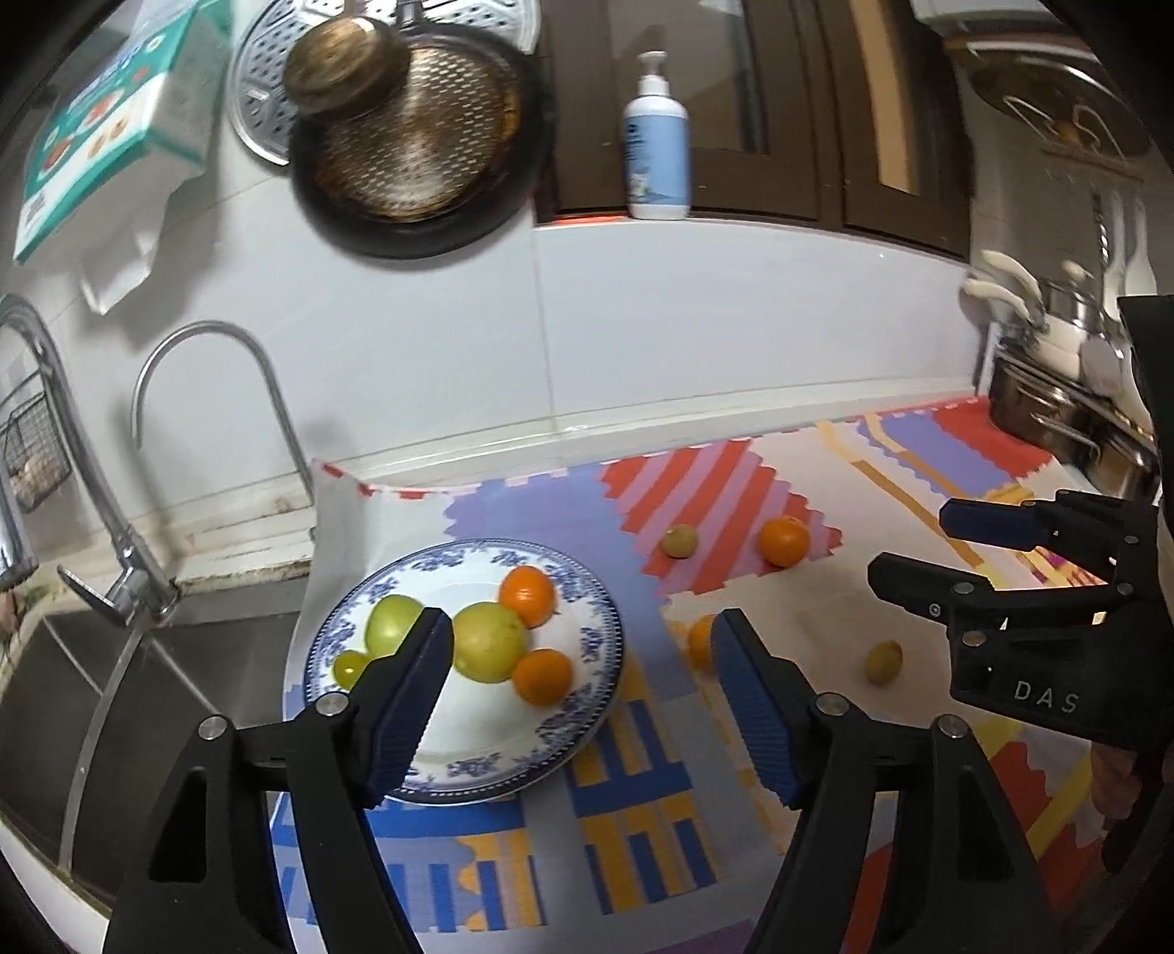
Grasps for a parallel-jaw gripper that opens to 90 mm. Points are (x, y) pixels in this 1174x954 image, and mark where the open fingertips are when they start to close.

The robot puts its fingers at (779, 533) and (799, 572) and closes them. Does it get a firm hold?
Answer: Yes

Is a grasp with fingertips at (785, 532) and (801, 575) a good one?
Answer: Yes

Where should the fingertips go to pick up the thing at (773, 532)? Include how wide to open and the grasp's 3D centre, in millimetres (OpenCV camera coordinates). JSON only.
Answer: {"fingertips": [[749, 539], [814, 567]], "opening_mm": 59, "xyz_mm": [156, 42, 328]}

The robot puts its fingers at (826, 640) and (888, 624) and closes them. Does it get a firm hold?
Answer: No

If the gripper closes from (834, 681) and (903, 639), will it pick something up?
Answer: Yes

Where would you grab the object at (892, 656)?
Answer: [[851, 652], [905, 687]]

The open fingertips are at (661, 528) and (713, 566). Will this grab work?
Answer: Yes

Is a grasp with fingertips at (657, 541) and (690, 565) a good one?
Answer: Yes

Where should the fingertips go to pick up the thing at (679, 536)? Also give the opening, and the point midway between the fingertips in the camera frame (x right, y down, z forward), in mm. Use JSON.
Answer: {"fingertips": [[647, 550], [709, 547]], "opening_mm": 49, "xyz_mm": [76, 39, 349]}

